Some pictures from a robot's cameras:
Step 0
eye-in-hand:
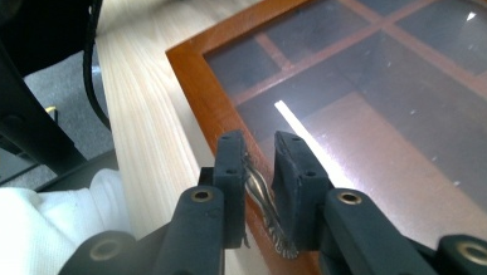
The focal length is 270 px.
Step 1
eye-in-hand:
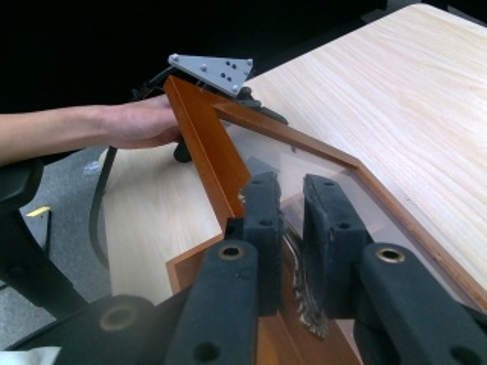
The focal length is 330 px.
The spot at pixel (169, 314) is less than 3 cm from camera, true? No
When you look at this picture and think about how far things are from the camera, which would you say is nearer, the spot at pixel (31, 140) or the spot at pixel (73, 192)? The spot at pixel (31, 140) is the nearer one.
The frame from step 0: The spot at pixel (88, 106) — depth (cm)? Its depth is about 133.3 cm.
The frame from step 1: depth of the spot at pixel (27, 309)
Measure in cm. Depth: 123.3 cm.
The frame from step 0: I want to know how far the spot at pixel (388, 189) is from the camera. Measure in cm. 15.1 cm or so.
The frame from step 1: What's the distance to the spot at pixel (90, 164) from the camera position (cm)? It's about 168.9 cm away.
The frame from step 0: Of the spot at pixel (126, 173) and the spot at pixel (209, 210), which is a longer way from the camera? That's the spot at pixel (126, 173).
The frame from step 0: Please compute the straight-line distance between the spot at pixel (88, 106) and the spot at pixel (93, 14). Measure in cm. Roughly 115.2 cm.
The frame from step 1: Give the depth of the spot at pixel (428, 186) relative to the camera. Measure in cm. Approximately 33.2 cm.
